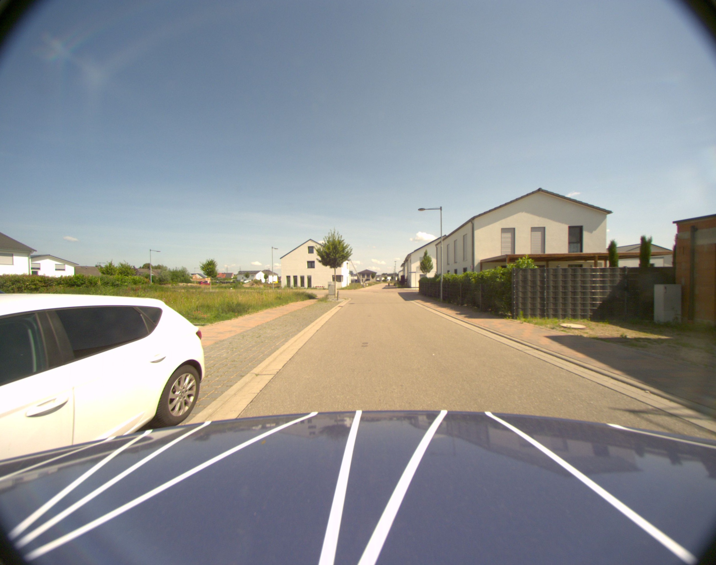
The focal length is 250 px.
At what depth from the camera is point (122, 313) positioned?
2840 mm

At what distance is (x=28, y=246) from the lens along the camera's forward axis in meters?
33.0

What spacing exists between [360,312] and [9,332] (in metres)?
12.6

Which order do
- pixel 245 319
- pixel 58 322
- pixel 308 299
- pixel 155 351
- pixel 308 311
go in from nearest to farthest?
pixel 58 322 → pixel 155 351 → pixel 245 319 → pixel 308 311 → pixel 308 299

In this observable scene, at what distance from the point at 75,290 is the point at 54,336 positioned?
3416cm

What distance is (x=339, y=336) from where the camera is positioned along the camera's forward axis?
790 centimetres

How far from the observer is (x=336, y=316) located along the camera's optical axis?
501 inches

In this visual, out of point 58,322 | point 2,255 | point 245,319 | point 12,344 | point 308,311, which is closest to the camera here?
point 12,344

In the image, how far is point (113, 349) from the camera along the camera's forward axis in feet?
7.61

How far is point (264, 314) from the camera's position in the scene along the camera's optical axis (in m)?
12.9

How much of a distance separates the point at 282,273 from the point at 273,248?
15566 millimetres

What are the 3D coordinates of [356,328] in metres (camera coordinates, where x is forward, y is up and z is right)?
(9.23, -1.60, -0.10)

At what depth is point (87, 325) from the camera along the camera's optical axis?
82.9 inches

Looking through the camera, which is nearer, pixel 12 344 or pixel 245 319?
pixel 12 344

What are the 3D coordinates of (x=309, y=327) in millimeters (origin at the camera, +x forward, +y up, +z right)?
(9576, -1589, -1894)

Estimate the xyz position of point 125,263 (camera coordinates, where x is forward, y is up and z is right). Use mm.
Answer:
(57908, 5056, -53844)

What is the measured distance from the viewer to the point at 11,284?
22288mm

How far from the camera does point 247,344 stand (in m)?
6.96

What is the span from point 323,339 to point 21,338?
6.21 m

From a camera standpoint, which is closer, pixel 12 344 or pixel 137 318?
pixel 12 344

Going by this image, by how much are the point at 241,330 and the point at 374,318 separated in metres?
5.65

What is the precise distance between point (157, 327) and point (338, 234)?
20303 mm

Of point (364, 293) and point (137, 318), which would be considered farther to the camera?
point (364, 293)
